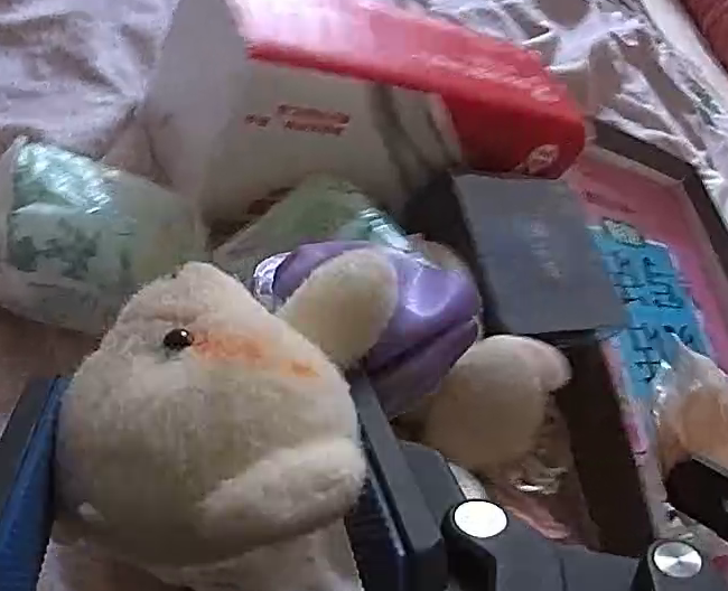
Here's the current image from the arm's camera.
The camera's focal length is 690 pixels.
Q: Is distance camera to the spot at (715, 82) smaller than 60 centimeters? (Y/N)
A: N
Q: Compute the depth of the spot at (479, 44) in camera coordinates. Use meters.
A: 0.292 meters
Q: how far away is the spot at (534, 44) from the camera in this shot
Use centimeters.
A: 47.4 centimeters
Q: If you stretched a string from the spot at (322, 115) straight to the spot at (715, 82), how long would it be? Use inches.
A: 32.4 inches
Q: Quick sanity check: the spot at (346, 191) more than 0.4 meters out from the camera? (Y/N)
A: N
